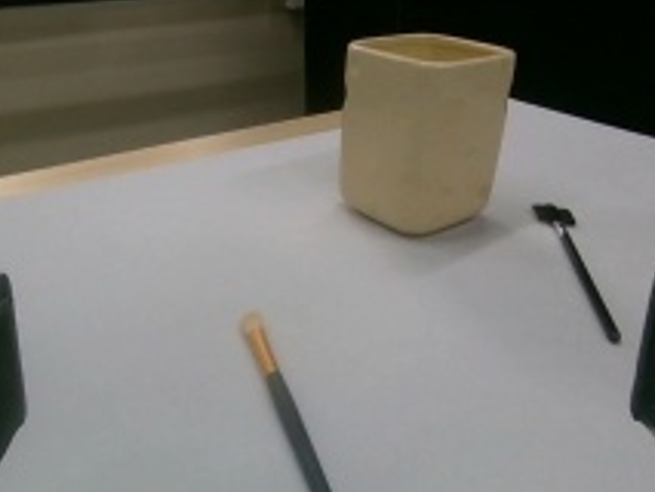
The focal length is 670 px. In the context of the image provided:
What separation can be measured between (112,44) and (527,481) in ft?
5.046

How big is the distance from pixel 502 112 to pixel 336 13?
111.9cm

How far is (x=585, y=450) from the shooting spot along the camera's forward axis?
10.69 inches

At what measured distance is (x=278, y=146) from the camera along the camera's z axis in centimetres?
58.3

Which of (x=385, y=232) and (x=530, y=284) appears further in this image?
(x=385, y=232)

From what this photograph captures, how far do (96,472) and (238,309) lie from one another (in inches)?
4.90

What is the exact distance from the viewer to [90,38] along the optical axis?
1.516m

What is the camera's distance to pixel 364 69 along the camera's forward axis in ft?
1.343

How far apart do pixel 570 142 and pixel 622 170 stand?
2.82 inches

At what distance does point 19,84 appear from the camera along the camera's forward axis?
144.2 cm

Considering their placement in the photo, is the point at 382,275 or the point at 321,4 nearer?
the point at 382,275

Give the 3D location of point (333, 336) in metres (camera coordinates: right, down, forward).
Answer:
(0.002, 0.045, 0.329)

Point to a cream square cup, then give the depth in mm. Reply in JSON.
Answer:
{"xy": [425, 127], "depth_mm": 396}

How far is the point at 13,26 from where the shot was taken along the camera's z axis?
4.568 feet

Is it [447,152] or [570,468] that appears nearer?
[570,468]

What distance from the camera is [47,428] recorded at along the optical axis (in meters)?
0.257

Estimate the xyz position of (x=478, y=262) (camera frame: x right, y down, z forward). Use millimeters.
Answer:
(89, 10, 410)

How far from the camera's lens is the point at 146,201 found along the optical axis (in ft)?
1.512
